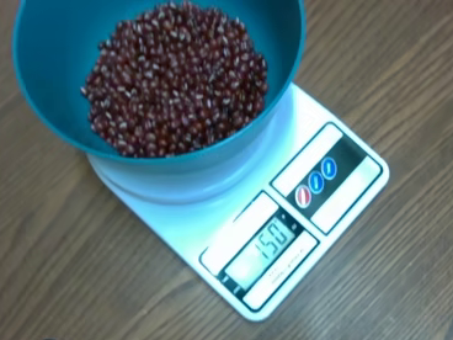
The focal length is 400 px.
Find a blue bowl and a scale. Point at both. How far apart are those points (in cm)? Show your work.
Blue bowl: pixel (63, 26), depth ~ 26.5 cm
Scale: pixel (250, 216), depth ~ 28.1 cm
Difference across the image ~ 17.8 cm
Depth difference = 28.1 - 26.5 = 1.6 cm
Straight-line distance = sqrt(difference across the image**2 + depth difference**2) = sqrt(17.8**2 + 1.6**2) = 17.9 cm
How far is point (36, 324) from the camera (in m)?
0.29
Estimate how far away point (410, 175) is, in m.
0.31
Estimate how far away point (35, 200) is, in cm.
31.0
